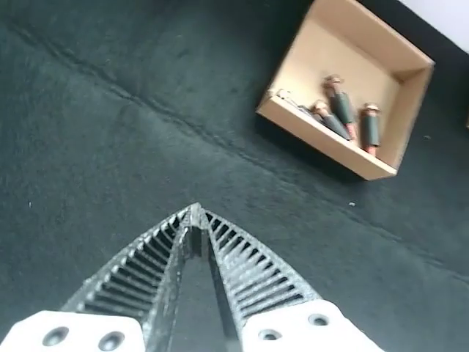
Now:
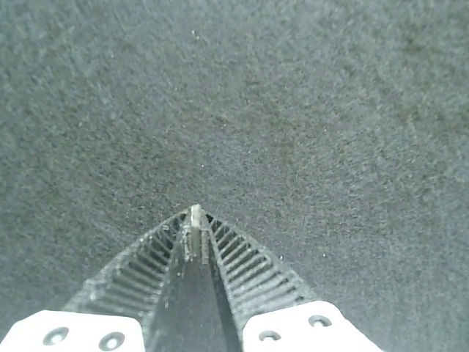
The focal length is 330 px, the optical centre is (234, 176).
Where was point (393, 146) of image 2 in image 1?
hidden
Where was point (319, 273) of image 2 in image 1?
[196, 296]
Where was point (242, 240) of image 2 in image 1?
moved
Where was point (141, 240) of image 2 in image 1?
on the gripper
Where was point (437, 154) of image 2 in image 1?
hidden
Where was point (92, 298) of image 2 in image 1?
on the gripper
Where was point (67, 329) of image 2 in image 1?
on the gripper
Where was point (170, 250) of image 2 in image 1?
on the gripper
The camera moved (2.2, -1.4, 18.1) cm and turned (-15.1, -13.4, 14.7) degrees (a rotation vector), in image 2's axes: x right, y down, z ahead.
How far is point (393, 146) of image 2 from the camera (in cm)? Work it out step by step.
Match in image 1: hidden, so can't triangulate
Depth ~ 12.5 cm
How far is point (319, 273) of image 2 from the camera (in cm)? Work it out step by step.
Match in image 1: (196, 296)
Lens distortion: small
Without the rotation = (196, 296) rotated by (15.1, 13.4, -14.7) degrees = (293, 201)
Shift in y = 201 - 273 = -72 px
Pixels from centre = 201 - 176 = 25 px
Depth = (focal length * move down - pixels from centre * move ahead) / shift = (330 * (-1.4) - 25 * 18.1) / (-72) = (-462 - 452.5) / (-72) = -914.5 / (-72) = 12.7 cm
